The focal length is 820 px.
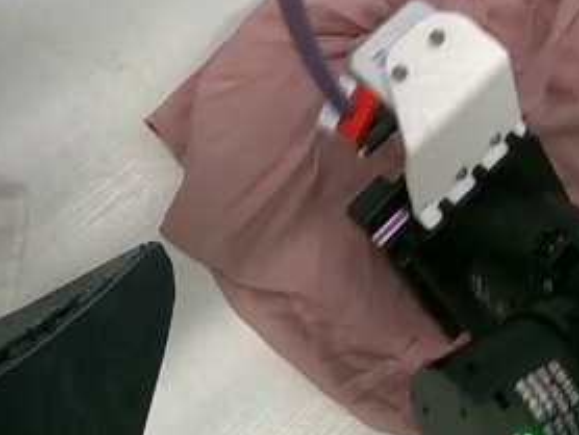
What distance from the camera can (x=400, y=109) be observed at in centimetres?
27.8

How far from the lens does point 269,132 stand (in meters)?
0.401

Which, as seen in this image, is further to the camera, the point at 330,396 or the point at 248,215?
the point at 330,396

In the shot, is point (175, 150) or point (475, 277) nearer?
point (475, 277)

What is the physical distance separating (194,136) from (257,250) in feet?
0.208

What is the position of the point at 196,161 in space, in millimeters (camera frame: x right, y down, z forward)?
(-43, -27, 404)

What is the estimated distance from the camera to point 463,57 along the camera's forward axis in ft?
0.910

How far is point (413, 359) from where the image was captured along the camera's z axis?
41.3 cm

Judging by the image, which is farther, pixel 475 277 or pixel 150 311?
pixel 475 277

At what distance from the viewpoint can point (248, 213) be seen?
1.317ft

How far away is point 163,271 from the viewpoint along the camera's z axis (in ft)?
0.509

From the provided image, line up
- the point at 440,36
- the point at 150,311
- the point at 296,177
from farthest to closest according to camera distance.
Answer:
the point at 296,177
the point at 440,36
the point at 150,311

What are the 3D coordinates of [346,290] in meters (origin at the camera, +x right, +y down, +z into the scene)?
(0.029, 0.036, 0.408)

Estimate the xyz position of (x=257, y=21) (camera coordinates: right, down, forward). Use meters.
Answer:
(-0.016, -0.101, 0.426)

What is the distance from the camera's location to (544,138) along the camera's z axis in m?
0.399

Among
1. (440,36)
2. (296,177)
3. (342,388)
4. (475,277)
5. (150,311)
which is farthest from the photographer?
(342,388)

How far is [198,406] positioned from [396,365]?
103mm

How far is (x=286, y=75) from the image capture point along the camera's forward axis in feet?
1.334

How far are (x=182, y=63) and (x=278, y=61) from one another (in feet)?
0.226

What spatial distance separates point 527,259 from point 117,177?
238 millimetres

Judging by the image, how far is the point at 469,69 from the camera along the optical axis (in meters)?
0.276

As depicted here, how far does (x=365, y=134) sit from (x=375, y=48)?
0.031 metres

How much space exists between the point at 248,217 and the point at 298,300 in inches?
1.99
